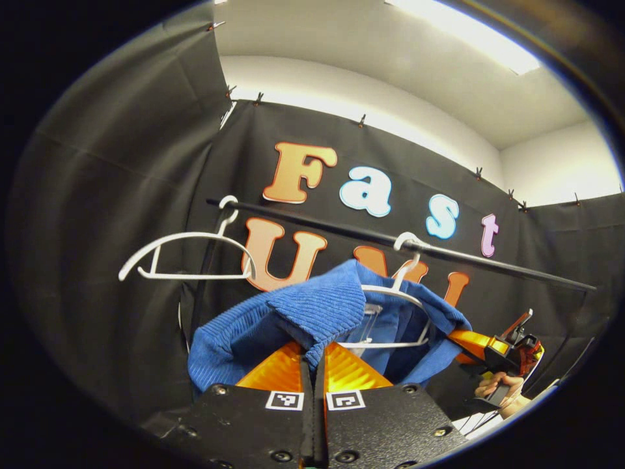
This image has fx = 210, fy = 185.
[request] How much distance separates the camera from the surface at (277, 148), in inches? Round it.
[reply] Approximately 33 inches.
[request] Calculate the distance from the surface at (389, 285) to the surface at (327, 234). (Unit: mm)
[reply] roughly 545 millimeters
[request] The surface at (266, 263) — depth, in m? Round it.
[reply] Its depth is about 0.78 meters.
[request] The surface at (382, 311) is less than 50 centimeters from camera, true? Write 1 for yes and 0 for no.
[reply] 1
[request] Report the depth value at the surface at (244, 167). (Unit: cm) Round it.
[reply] 84 centimeters.
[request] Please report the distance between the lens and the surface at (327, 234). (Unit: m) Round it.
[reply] It's 0.80 meters away.
